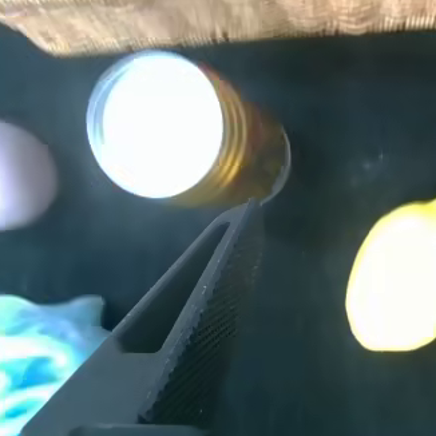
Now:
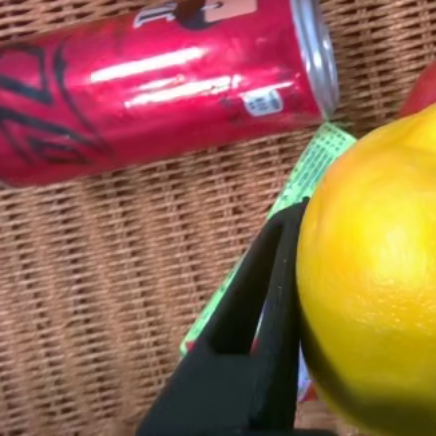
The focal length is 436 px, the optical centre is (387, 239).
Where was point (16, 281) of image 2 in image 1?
out of view
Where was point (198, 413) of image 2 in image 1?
on the gripper
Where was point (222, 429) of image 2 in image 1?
on the gripper
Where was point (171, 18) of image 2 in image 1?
out of view
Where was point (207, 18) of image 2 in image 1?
out of view
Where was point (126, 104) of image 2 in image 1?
out of view
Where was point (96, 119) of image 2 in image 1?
out of view
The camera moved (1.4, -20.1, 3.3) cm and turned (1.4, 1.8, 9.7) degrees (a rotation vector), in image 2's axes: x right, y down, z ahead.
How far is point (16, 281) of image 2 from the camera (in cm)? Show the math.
In image 1: out of view, so can't triangulate
Estimated depth ≈ 22.7 cm
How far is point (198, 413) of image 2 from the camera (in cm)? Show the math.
In image 1: it moves with the camera, so can't triangulate
Estimated depth ≈ 7.3 cm
